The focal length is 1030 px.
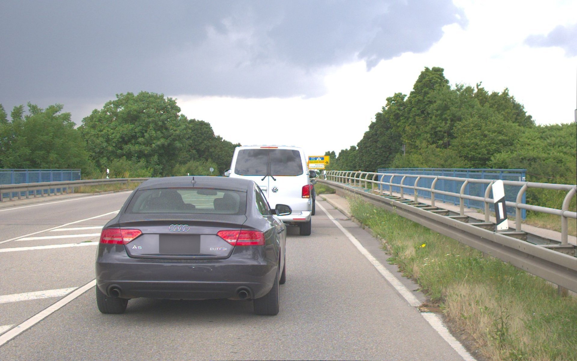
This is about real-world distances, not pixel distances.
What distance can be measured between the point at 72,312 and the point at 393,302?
359 cm

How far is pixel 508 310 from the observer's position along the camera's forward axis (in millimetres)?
9474

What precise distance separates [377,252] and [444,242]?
239 centimetres

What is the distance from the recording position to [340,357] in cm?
826

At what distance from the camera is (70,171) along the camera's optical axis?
5313 centimetres

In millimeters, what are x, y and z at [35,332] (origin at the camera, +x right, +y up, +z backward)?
(-2285, -1407, -9387)

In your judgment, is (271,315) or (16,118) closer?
(271,315)

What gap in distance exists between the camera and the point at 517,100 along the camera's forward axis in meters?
75.3

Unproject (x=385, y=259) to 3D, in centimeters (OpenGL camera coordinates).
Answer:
(163, -135, -1697)

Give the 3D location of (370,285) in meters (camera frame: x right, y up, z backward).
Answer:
(1.08, -1.39, -13.35)

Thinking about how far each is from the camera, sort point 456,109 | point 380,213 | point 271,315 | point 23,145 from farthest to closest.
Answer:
point 456,109
point 23,145
point 380,213
point 271,315

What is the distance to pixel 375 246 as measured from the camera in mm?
19697

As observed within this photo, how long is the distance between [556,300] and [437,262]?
418 cm

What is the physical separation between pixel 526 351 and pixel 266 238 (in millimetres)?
2940

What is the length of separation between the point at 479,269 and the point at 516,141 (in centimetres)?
4716

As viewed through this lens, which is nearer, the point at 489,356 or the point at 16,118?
the point at 489,356

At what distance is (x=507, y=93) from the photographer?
244ft

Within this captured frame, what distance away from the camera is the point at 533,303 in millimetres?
9740

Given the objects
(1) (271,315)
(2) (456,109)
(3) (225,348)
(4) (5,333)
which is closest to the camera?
(3) (225,348)

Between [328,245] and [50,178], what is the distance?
31.3 meters

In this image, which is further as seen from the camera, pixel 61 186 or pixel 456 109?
pixel 456 109

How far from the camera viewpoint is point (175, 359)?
813 cm

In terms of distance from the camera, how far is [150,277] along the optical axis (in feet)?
31.1
